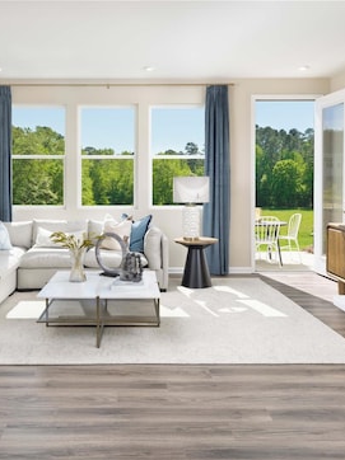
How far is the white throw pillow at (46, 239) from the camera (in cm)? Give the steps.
Opposite edges: (33, 246), (59, 246)
Real span ≈ 32.4 cm
Span in pixels = 59 − 33 = 26 px
Focal length ≈ 560 px
Distance = focal length × real span / span in pixels = 560 × 32.4 / 26 = 697.8 cm
